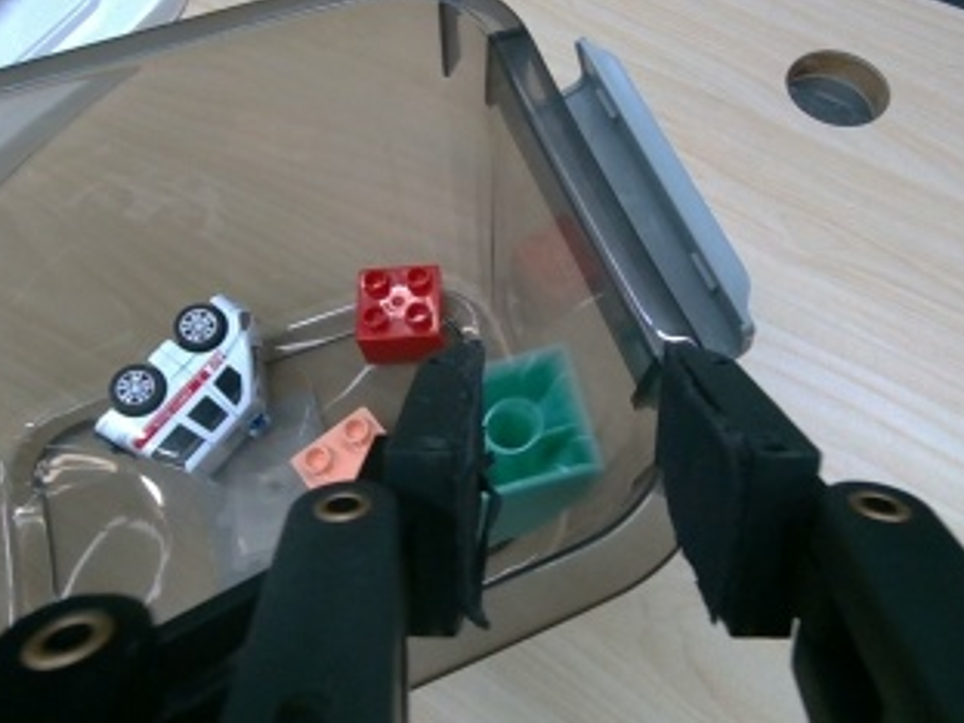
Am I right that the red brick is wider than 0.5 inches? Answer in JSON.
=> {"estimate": true}
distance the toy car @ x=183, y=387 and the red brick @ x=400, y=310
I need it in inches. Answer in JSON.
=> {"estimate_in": 3.1}
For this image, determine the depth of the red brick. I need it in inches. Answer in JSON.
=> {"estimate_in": 10.0}
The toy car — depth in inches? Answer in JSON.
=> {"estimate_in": 8.7}
